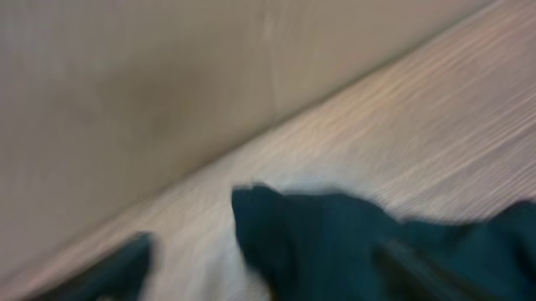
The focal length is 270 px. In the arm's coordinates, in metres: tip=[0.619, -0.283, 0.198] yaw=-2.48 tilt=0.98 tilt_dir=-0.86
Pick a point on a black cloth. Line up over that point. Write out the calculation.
Black cloth: pixel (330, 250)
Going straight down, the gripper lands at: (279, 284)
Error right in the picture ≈ 0.049 m
Error up in the picture ≈ 0.029 m
Picture right, in the arm's axes = (cos(yaw), sin(yaw)) = (cos(-2.48), sin(-2.48)) = (-0.789, -0.614)
Picture up, in the arm's axes = (-sin(yaw), cos(yaw)) = (0.614, -0.789)
Move = error right × picture right + error up × picture up = 0.049 × (-0.789, -0.614) + 0.029 × (0.614, -0.789) = (-0.021, -0.053) m
Goal = tip + move = (0.619, -0.283) + (-0.021, -0.053) = (0.598, -0.336) m
Distance to move = √((-0.021)² + (-0.053)²) = 0.057 m
Lined up before moving (within 0.02 m)? 0.057 ≥ 0.02, so no
